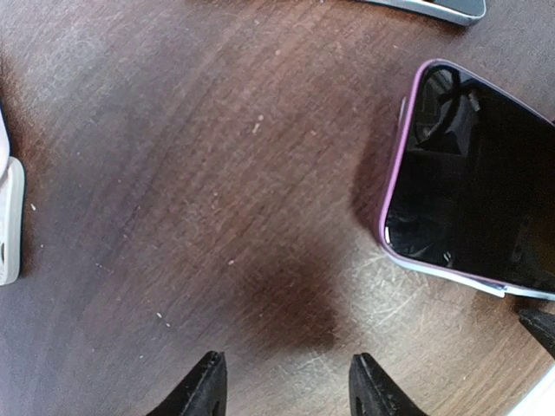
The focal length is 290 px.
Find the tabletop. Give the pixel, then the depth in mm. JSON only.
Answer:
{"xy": [173, 174], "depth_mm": 112}

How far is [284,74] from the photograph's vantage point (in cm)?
10.6

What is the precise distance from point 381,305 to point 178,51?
0.454 feet

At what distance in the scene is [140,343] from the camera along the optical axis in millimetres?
120

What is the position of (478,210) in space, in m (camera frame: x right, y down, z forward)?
(0.071, -0.003, 0.091)

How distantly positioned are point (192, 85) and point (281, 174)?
2.09 inches

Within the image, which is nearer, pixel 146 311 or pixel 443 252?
pixel 443 252

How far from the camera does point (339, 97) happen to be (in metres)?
0.11

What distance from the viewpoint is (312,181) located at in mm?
109

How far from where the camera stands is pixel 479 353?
0.367 ft

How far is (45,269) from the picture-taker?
4.74 inches

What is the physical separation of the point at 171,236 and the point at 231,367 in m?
0.06

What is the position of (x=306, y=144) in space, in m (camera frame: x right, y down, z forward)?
(0.008, -0.028, 0.108)

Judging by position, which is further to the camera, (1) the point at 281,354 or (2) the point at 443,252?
(1) the point at 281,354

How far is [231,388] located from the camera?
0.392 feet

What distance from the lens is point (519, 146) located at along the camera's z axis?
88 mm

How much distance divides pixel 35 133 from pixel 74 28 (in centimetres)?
6.2
